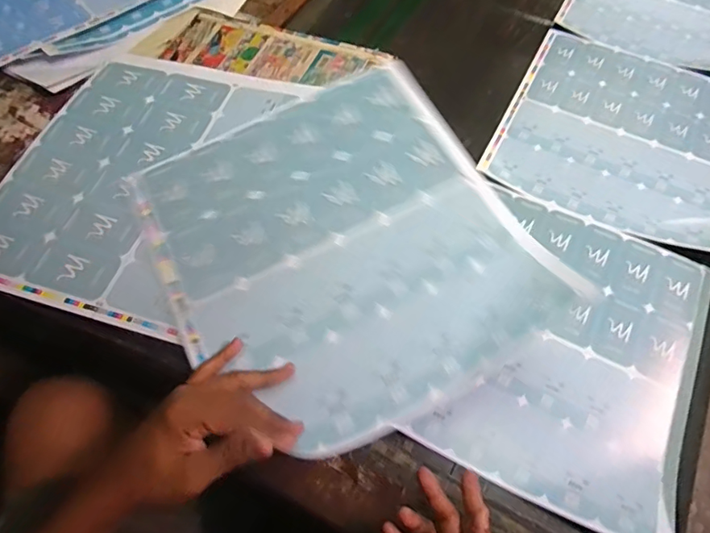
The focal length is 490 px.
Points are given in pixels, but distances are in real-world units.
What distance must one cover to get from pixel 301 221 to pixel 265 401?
0.204m

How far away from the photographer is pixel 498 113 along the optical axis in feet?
2.681

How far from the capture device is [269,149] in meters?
0.581

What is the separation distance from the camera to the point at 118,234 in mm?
547

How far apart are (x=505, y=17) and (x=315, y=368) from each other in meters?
0.826

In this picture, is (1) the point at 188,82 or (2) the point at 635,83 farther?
(2) the point at 635,83

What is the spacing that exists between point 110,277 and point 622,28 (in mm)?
975

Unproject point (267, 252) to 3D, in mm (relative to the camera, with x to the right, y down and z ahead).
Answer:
(-93, -15, 521)

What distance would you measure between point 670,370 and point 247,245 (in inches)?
21.23

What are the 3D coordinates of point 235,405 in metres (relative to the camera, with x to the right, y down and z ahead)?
(-0.095, 0.110, 0.394)

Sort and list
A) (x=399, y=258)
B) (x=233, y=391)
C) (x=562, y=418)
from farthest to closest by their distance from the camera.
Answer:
(x=562, y=418), (x=399, y=258), (x=233, y=391)

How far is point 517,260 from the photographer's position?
493 mm

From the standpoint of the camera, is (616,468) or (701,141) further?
(701,141)

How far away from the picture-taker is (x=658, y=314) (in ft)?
2.117

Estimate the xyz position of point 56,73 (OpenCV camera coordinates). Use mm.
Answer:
(-449, -291, 744)

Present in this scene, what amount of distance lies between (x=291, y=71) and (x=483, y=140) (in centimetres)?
32.0

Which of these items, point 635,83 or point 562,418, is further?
point 635,83

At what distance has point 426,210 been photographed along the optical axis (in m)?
0.540

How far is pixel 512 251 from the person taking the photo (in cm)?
50.1

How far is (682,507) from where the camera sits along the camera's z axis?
20.45 inches

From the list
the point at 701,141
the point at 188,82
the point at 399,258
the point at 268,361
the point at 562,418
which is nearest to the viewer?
the point at 268,361

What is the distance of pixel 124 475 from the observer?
1.187 feet

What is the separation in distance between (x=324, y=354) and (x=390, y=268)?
11.5 centimetres
